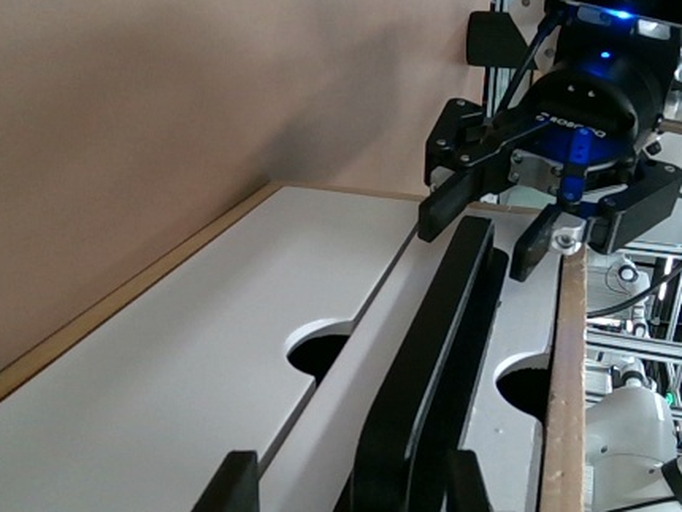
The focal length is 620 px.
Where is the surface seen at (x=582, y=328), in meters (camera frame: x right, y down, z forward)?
(0.103, 0.031, 0.255)

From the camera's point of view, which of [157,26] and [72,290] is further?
[157,26]

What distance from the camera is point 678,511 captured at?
787mm

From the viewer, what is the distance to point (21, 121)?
23.4 cm

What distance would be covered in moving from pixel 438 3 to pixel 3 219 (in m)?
0.751

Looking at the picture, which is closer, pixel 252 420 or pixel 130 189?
pixel 252 420

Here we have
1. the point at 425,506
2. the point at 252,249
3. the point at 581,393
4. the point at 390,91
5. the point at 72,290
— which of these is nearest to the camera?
the point at 425,506

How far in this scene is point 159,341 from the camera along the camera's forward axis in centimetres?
26.9

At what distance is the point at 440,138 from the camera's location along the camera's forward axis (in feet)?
1.124

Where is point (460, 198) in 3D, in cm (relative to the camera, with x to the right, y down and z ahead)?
(6.4, -3.1, 32.6)

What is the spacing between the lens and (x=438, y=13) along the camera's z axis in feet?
2.813

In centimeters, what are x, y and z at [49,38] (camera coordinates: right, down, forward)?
(-11.0, -8.2, 24.0)

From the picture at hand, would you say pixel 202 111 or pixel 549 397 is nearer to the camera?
pixel 549 397

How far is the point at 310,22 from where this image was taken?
45.6 centimetres

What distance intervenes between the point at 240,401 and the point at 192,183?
153mm

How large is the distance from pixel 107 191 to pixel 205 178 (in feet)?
0.261

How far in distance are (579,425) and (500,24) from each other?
996mm

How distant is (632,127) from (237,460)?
0.248 meters

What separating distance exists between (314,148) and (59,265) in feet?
0.894

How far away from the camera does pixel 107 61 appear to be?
10.61 inches

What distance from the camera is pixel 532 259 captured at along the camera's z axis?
0.954 feet

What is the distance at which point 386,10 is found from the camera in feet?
2.045

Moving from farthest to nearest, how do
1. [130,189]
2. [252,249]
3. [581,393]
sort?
[252,249], [130,189], [581,393]
